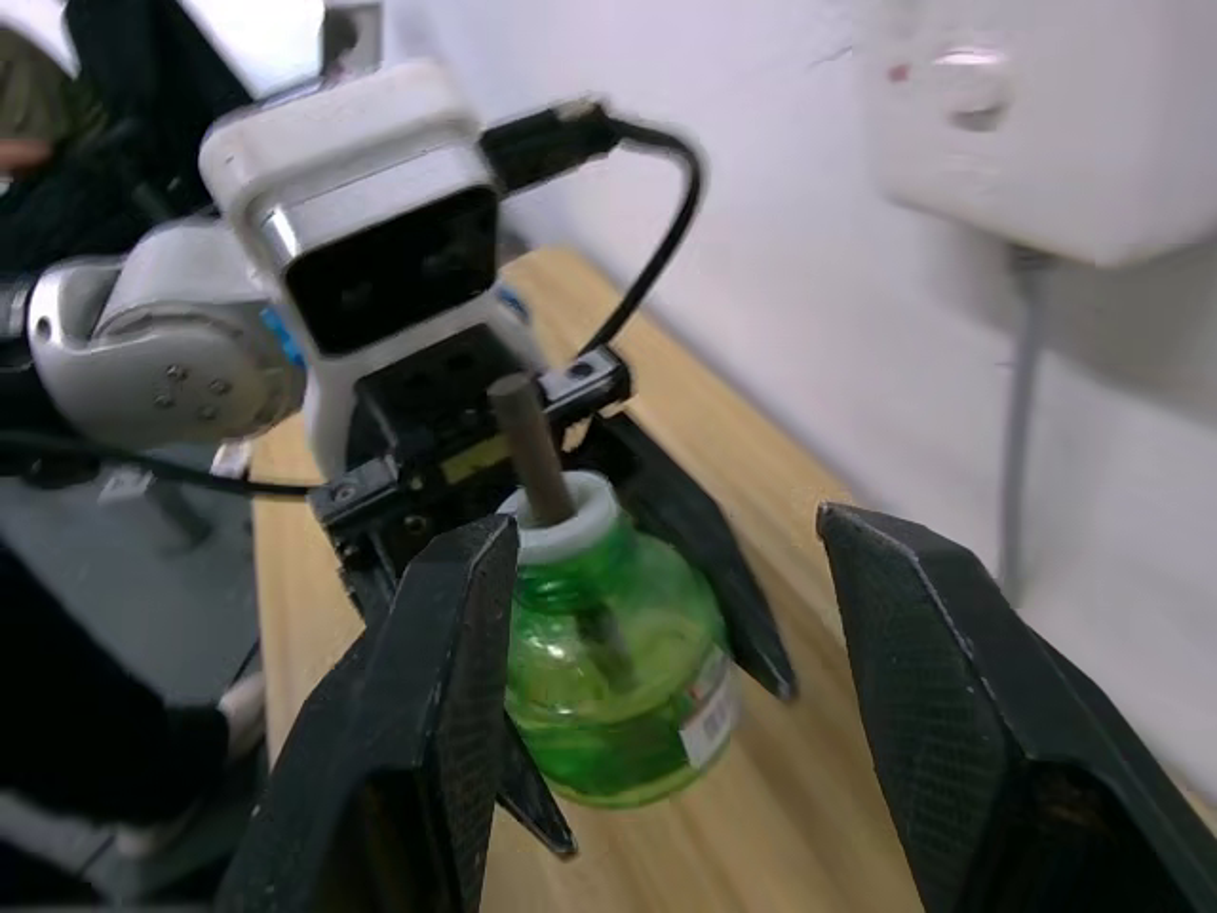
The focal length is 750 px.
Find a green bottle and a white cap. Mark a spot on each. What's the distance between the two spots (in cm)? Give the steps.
Green bottle: at (622, 699), depth ~ 12.8 cm
White cap: at (542, 543), depth ~ 12.5 cm
Difference in the image plane ~ 3.0 cm
Depth difference = 12.8 - 12.5 = 0.3 cm
Straight-line distance = sqrt(difference in the image plane**2 + depth difference**2) = sqrt(3.0**2 + 0.3**2) = 3.0 cm
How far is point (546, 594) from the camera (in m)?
0.13
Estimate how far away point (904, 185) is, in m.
0.23
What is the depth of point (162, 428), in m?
0.23
